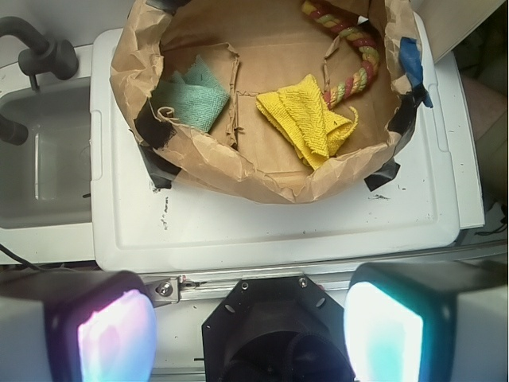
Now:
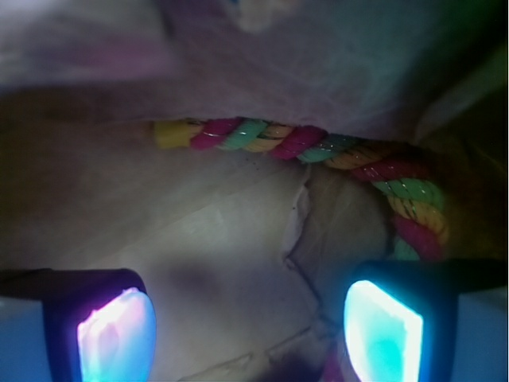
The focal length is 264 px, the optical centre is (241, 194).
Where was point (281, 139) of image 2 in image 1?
[337, 23]
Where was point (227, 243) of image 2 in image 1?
[304, 55]
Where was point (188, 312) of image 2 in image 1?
[282, 70]
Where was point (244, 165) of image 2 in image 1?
[320, 34]
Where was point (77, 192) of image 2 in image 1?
[265, 16]
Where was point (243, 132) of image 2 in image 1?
[327, 16]
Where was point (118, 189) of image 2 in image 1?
[276, 23]
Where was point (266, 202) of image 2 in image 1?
[322, 48]
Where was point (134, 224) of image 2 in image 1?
[275, 37]
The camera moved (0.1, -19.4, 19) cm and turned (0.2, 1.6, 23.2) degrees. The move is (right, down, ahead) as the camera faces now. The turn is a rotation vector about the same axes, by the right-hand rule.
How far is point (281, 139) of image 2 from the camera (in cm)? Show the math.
Match in image 1: (337, 23)
Lens distortion: too large to triangulate
Depth ≈ 9.1 cm
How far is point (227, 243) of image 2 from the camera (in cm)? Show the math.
Match in image 1: (304, 55)
Lens distortion: small
With the camera's turn undone = (304, 55) rotated by (-0.2, -1.6, -23.2) degrees = (237, 45)
Shift in y = 45 − 243 = -198 px
Pixels from centre = 45 − 194 = -149 px
Depth = (focal length × move down − pixels from centre × move ahead) / shift = (264 × (-19.4) − (-149) × 19) / (-198) = (-5121.6 − (-2831)) / (-198) = -2290.6 / (-198) = 11.6 cm
